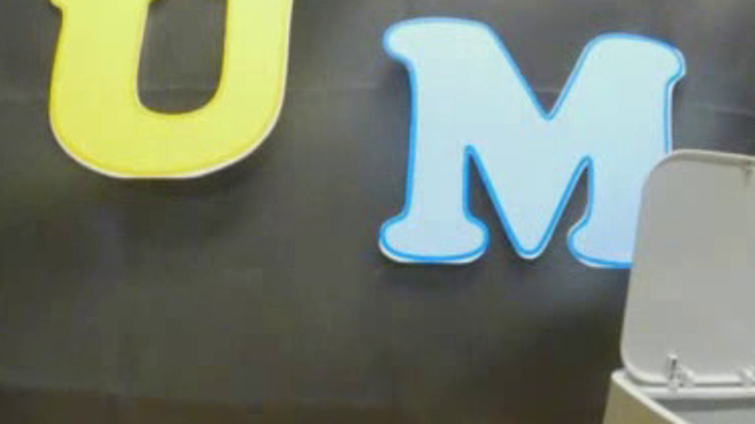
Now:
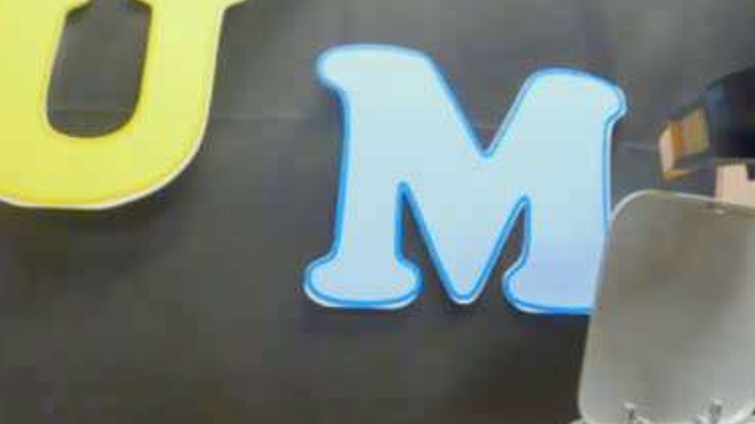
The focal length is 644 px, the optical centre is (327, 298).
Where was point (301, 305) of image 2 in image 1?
[378, 262]
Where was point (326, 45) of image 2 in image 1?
[391, 20]
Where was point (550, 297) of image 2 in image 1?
[611, 252]
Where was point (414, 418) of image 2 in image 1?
[485, 369]
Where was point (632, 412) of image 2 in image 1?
[675, 363]
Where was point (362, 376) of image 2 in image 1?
[435, 328]
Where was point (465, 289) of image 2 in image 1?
[531, 245]
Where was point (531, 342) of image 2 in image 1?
[598, 292]
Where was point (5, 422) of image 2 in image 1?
[107, 373]
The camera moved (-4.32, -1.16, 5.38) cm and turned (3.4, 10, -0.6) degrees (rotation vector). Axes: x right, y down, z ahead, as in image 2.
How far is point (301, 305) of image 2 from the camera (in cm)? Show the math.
Same point in image 1: (378, 262)
Lens distortion: small
With the camera's turn undone = (378, 262) rotated by (-3.4, -10, 0.6) degrees = (265, 300)
Shift in x = 265 - 301 = -36 px
Pixels from centre = 265 - 327 = -62 px
Depth = (focal length * move right - pixels from centre * move ahead) / shift = (644 * (-4.32) - (-62) * 5.38) / (-36) = (-2782.08 - (-333.56)) / (-36) = -2448.52 / (-36) = 68.0 cm
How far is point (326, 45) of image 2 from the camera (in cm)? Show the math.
Same point in image 1: (391, 20)
Lens distortion: too large to triangulate
Depth ~ 67.5 cm
